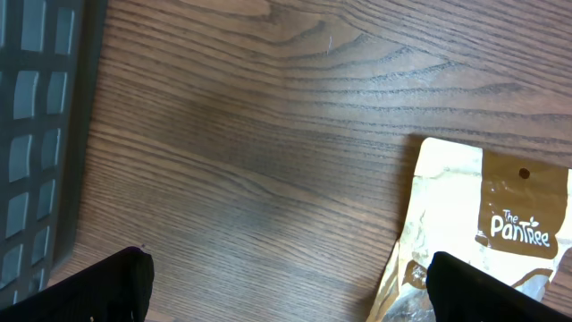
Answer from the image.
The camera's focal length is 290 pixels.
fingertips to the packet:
16.5 cm
